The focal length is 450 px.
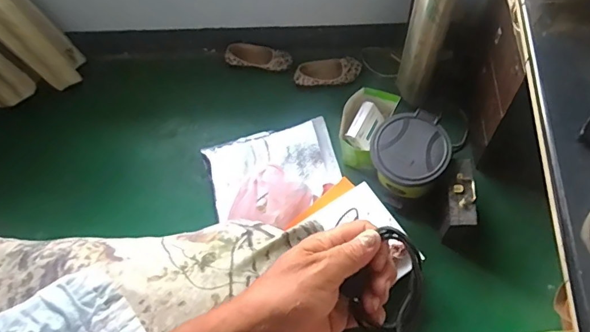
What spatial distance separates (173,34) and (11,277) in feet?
3.86

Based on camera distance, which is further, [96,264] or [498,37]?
[498,37]

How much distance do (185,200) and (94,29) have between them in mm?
674

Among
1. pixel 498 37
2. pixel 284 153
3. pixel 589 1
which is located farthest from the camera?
pixel 284 153

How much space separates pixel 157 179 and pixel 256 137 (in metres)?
0.39

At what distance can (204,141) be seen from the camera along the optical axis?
1730 millimetres

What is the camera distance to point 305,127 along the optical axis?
1.61 m

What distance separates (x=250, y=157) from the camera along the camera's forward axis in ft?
5.29

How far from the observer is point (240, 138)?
5.414 ft

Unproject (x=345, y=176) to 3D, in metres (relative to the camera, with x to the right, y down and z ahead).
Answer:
(0.174, 0.034, 1.497)

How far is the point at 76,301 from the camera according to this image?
2.477ft

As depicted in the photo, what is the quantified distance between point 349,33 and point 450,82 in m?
0.46

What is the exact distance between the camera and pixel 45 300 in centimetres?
75.4

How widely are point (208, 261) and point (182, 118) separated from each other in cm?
101.8

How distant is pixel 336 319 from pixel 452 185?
3.209 feet

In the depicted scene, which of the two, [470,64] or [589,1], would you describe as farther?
[470,64]

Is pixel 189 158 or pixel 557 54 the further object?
pixel 189 158

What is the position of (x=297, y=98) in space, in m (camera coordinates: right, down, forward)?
(0.016, -0.259, 1.718)

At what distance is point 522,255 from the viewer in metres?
1.30

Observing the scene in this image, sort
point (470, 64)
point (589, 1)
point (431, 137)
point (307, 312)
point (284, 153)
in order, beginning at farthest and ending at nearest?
point (284, 153) → point (470, 64) → point (431, 137) → point (589, 1) → point (307, 312)

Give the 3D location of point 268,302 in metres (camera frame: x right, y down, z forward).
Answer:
(-0.017, 0.097, 0.330)

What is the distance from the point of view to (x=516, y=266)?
131.0cm

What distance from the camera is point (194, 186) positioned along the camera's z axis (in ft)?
5.58
